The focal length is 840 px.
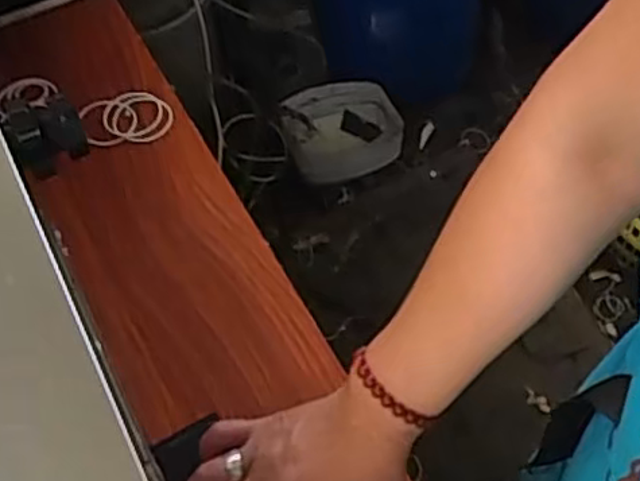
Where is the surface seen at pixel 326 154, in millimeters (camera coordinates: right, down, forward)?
(13, -152, 1472)

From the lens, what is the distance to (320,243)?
1.43 metres

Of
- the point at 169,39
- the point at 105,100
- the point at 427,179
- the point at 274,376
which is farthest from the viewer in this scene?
the point at 427,179

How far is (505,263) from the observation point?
0.45 meters

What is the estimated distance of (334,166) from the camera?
1479 millimetres

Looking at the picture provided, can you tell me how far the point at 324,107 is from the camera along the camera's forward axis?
151.4 centimetres

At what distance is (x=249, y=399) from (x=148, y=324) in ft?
0.33

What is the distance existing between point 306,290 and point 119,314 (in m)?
0.78

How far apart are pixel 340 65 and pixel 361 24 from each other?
11.3 centimetres

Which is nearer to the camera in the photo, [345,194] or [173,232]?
[173,232]

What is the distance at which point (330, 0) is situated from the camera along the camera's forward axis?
54.96 inches

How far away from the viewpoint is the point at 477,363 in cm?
46.5

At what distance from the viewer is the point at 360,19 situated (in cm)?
146.4

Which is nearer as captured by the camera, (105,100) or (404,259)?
(105,100)

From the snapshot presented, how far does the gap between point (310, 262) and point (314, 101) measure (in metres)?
0.30

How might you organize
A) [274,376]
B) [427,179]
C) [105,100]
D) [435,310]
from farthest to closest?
[427,179] > [105,100] > [274,376] > [435,310]

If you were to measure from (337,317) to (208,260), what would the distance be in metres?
0.75

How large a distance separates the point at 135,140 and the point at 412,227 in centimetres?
79.4

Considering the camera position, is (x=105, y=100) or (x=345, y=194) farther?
(x=345, y=194)

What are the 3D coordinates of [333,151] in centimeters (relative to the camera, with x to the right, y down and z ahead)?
(2.5, -15.8, 147.8)

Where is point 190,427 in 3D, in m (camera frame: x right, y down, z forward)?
(-0.084, 0.122, 0.559)

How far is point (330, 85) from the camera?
1513mm

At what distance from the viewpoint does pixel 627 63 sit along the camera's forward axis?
35.5 centimetres
